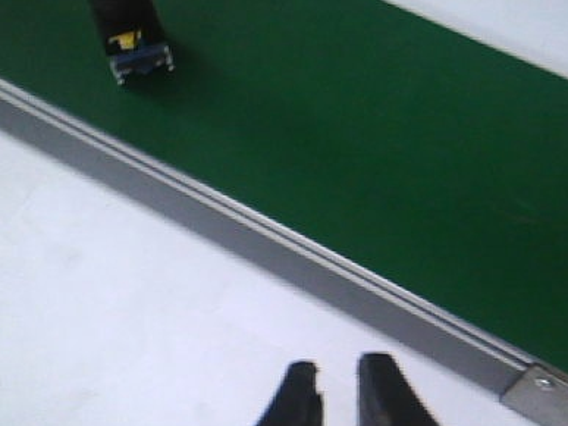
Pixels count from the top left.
straight-line distance the point at column 298, row 2 to the point at column 172, row 319 (inches):
7.2
the point at column 380, row 387 to the point at column 301, row 240 straight line (inches):
9.3
the point at column 172, row 319 observed depth (inches):
15.3
Euclidean distance the point at column 397, row 152 to the point at column 63, row 191 (inches):
7.8
the point at column 357, row 201 or the point at column 380, row 387 nearer camera:
point at column 380, row 387
closest between the point at column 301, row 240 and the point at column 63, row 191:
point at column 301, row 240
the point at column 397, row 152 depth (from camera) (inches):
13.7
the point at column 298, row 2 depth from viewpoint (inches):
15.5
